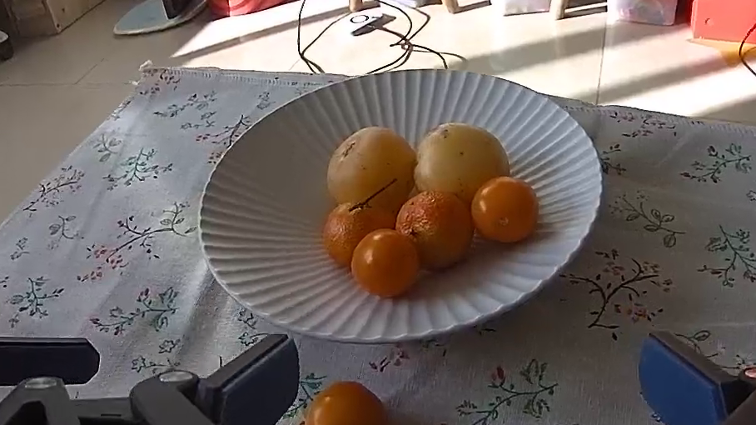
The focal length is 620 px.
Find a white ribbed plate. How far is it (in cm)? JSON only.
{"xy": [267, 205], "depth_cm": 31.6}
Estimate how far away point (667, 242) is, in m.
0.31
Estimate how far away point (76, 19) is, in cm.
150.4
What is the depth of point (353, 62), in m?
1.11
